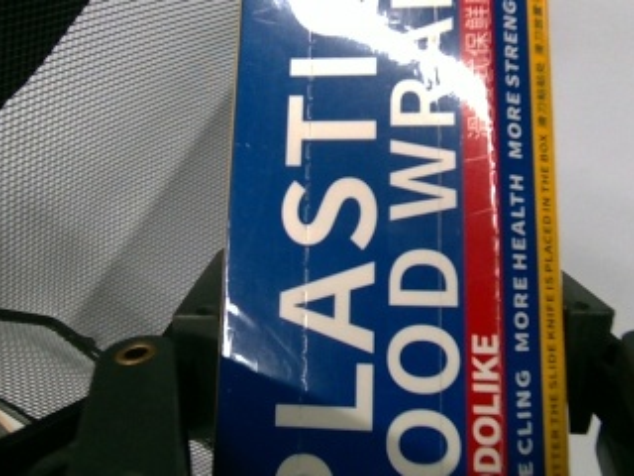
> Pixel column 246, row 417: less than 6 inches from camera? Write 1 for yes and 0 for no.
1
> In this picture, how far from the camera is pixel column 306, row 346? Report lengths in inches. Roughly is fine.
Somewhere near 3 inches.
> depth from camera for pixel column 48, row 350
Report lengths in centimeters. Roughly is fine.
30 centimeters or so.
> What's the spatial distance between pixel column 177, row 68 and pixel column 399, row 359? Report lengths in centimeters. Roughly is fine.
~34 centimeters
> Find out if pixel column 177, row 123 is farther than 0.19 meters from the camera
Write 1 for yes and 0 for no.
1
